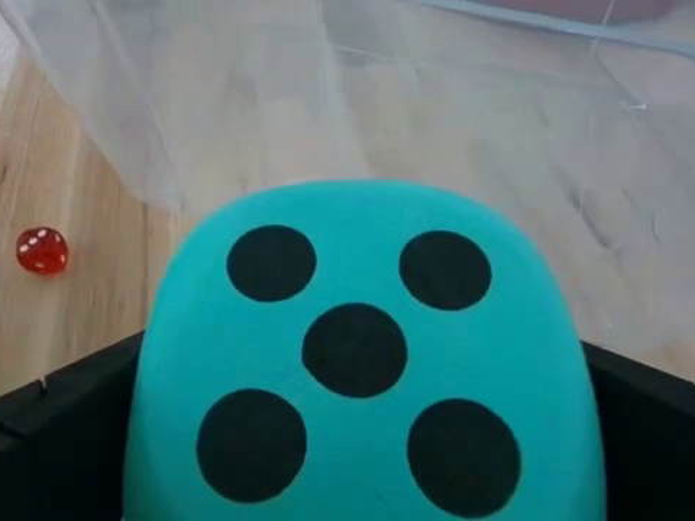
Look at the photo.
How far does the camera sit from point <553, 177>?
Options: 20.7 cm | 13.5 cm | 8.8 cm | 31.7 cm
20.7 cm
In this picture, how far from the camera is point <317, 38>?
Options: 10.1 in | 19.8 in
10.1 in
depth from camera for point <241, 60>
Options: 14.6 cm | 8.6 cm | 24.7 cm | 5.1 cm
24.7 cm
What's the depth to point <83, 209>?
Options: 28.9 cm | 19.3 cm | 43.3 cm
19.3 cm
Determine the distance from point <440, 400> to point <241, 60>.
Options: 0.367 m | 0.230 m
0.230 m
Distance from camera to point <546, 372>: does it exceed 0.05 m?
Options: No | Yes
Yes
